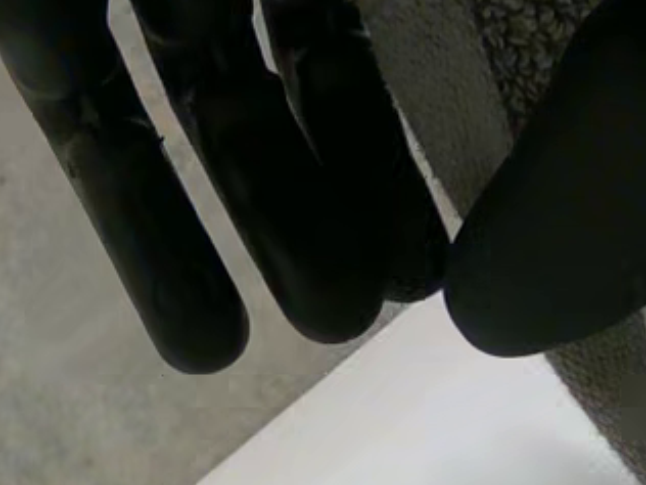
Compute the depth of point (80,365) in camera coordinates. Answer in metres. 0.52 meters.
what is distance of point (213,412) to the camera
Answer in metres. 0.53 meters.
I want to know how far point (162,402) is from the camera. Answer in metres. 0.53 meters.
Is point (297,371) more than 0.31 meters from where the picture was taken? Yes.
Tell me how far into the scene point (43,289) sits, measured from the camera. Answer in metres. 0.52 meters.
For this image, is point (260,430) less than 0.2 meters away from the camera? No.
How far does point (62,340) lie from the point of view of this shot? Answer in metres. 0.52 meters.
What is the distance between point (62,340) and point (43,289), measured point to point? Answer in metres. 0.03 meters.
